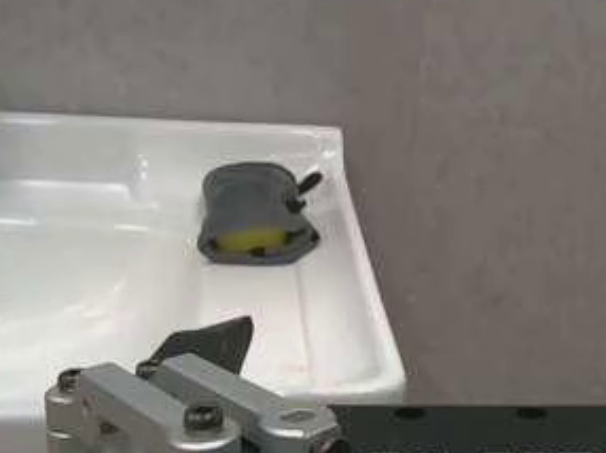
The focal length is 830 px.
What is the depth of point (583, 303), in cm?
109.0
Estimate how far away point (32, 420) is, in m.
0.462
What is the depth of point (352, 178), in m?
0.974
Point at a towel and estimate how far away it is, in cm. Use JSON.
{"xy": [255, 212], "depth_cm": 74.2}
